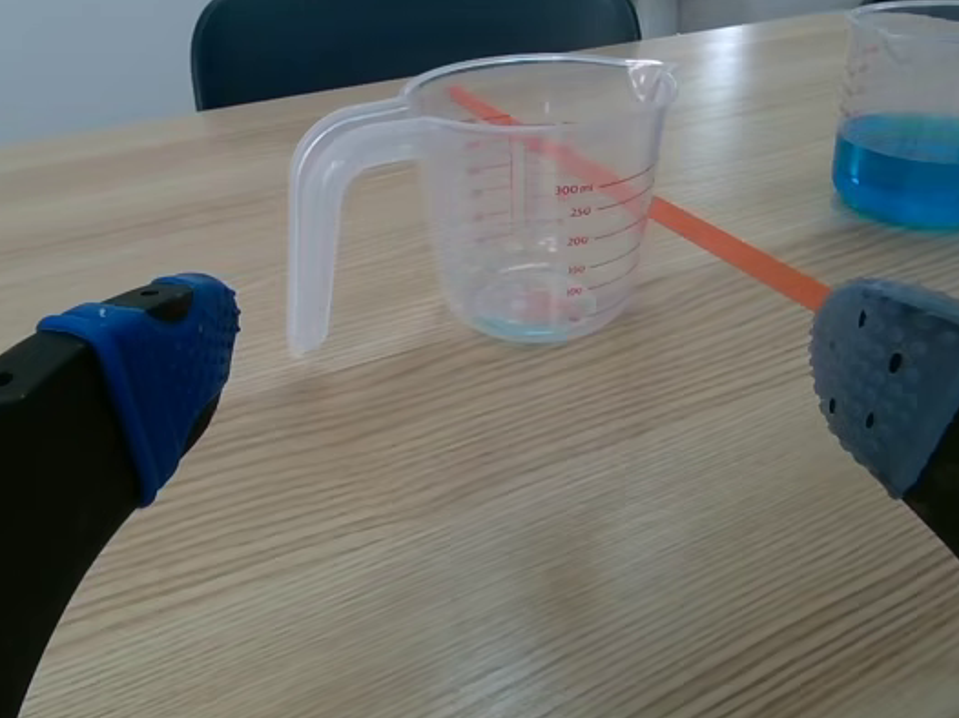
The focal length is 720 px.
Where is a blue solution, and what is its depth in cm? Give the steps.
Location: (917, 170)
Endpoints: (924, 226), (937, 115)
Size in pixels = √((937 − 924)² + (226 − 115)²) = 112 px
Real size ≈ 5.1 cm
Depth = focal length × real size ÷ size in pixels = 720 × 5.1 ÷ 112 = 32.8 cm
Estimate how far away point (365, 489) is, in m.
0.21
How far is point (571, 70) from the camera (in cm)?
27.1
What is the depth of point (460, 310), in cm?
27.3
